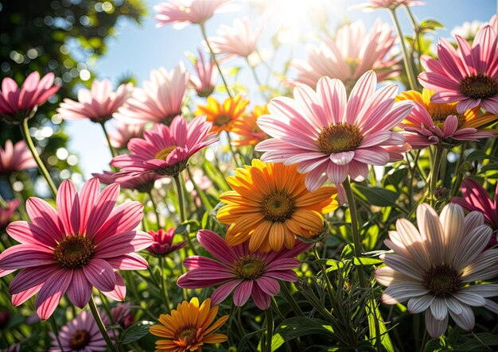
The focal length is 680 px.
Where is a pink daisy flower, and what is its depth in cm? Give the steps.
Location: (335, 129)
Edge pixels: (257, 145), (411, 109)
Apparent span = sqrt((411 - 257)**2 + (145 - 109)**2) = 158 px
True span ~ 7.5 cm
Depth = focal length * true span / apparent span = 680 * 7.5 / 158 = 32.3 cm
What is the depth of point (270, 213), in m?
0.326
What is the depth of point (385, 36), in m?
0.450
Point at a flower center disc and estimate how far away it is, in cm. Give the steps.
Location: (339, 138)
Edge pixels: (318, 142), (360, 134)
Apparent span = sqrt((360 - 318)**2 + (142 - 134)**2) = 43 px
True span ~ 2.0 cm
Depth = focal length * true span / apparent span = 680 * 2.0 / 43 = 31.6 cm
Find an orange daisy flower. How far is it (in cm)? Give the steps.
Location: (272, 206)
Edge pixels: (218, 211), (336, 202)
Apparent span = sqrt((336 - 218)**2 + (211 - 202)**2) = 118 px
True span ~ 5.7 cm
Depth = focal length * true span / apparent span = 680 * 5.7 / 118 = 32.8 cm
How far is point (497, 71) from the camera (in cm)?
34.9
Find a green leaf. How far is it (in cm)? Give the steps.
Location: (378, 195)
Edge pixels: (355, 187), (395, 201)
Apparent span = sqrt((395 - 355)**2 + (201 - 187)**2) = 42 px
True span ~ 2.4 cm
Depth = focal length * true span / apparent span = 680 * 2.4 / 42 = 38.9 cm
